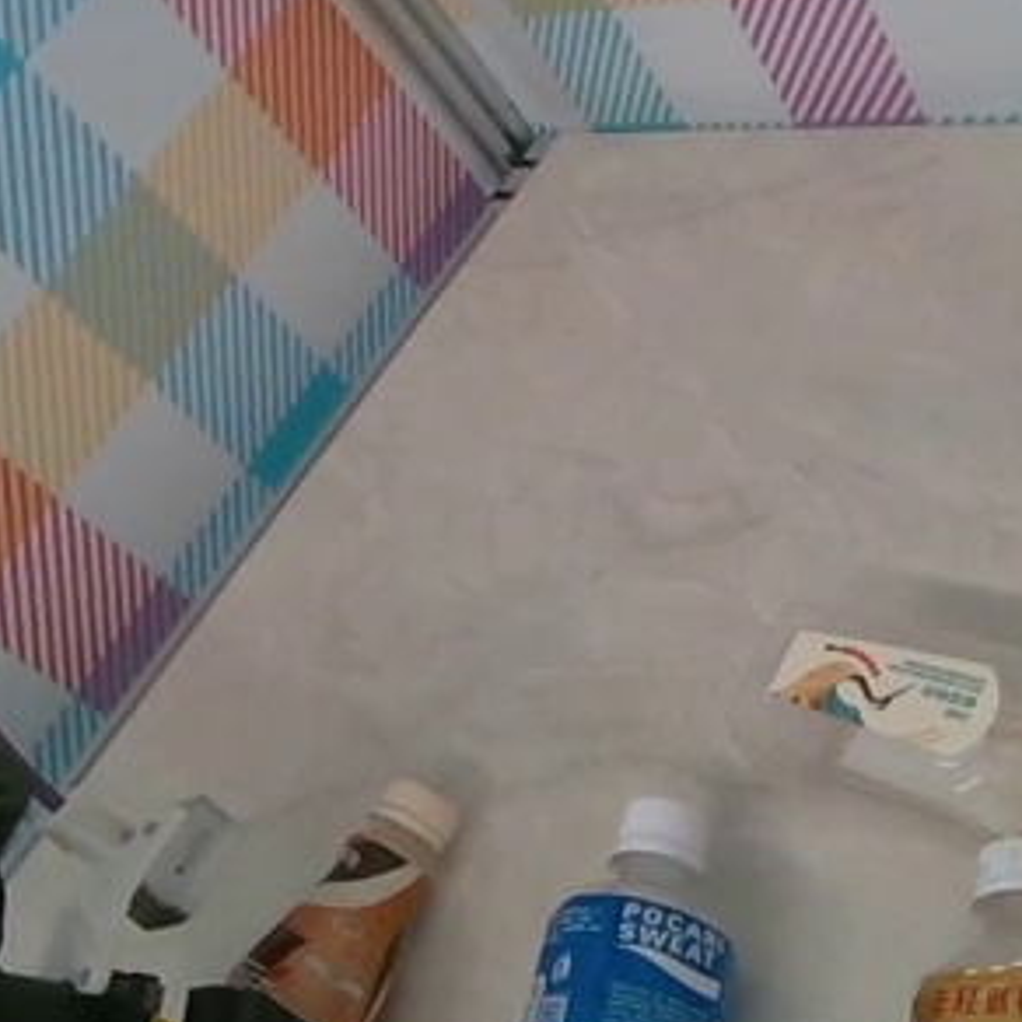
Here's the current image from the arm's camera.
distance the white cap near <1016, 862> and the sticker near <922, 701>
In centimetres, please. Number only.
5.5
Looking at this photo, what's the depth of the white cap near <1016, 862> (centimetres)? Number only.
38.7
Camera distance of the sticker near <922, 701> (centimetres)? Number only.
41.9
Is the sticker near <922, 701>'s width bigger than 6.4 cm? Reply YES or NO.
NO.
